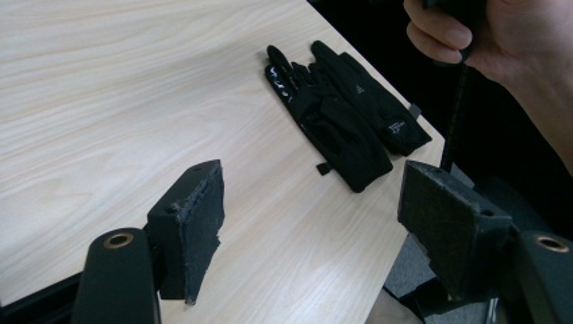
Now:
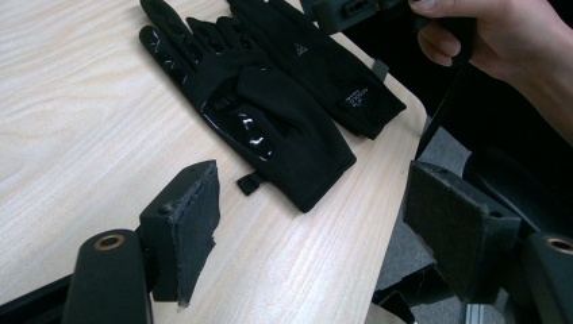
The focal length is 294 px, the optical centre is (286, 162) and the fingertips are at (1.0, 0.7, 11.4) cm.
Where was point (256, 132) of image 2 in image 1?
[329, 138]
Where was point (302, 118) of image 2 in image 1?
[358, 133]
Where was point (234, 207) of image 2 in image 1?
[313, 181]
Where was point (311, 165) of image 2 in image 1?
[363, 164]
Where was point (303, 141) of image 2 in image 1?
[358, 147]
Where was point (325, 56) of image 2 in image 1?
[376, 96]
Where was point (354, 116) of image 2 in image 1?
[394, 139]
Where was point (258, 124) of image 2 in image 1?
[331, 133]
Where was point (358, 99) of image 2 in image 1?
[397, 128]
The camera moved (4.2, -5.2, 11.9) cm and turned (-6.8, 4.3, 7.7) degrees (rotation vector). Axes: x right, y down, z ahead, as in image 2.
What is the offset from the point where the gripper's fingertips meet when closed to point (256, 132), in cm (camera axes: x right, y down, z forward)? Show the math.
In image 1: (329, 138)
Lens distortion: small
With the camera's turn undone = (329, 138) rotated by (6.8, -4.3, -7.7) degrees = (301, 99)
Shift in x = 301 − 256 = 45 px
Pixels from centre = 301 − 286 = 15 px
Depth = (focal length × move right − pixels from centre × move ahead) ÷ shift = (294 × 4.2 − 15 × 11.9) ÷ 45 = (1234.8 − 178.5) ÷ 45 = 1056.3 ÷ 45 = 23.5 cm
Right of the camera = (x − centre x) × depth ÷ focal length = (256 − 286) × 23.5 ÷ 294 = -2.4 cm
Down from the camera = (y − centre y) × depth ÷ focal length = (132 − 162) × 23.5 ÷ 294 = -2.4 cm
From the fingertips = (right, down, depth) − fingertips = (-2.4, -2.4, 23.5) − (1.0, 0.7, 11.4) = (-3.4, -3.1, 12.1) cm
Between the fingers? no
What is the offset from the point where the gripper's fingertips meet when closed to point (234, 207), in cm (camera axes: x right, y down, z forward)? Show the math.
In image 1: (313, 181)
Lens distortion: small
With the camera's turn undone = (313, 181) rotated by (6.8, -4.3, -7.7) degrees = (291, 144)
Shift in y = 144 − 207 = -63 px
Pixels from centre = 144 − 162 = -18 px
Depth = (focal length × move down − pixels from centre × move ahead) ÷ shift = (294 × (-5.2) − (-18) × 11.9) ÷ (-63) = (-1528.8 − (-214.2)) ÷ (-63) = -1314.6 ÷ (-63) = 20.9 cm
Right of the camera = (x − centre x) × depth ÷ focal length = (234 − 286) × 20.9 ÷ 294 = -3.7 cm
Down from the camera = (y − centre y) × depth ÷ focal length = (207 − 162) × 20.9 ÷ 294 = 3.2 cm
From the fingertips = (right, down, depth) − fingertips = (-3.7, 3.2, 20.9) − (1.0, 0.7, 11.4) = (-4.7, 2.5, 9.5) cm
Between the fingers? no
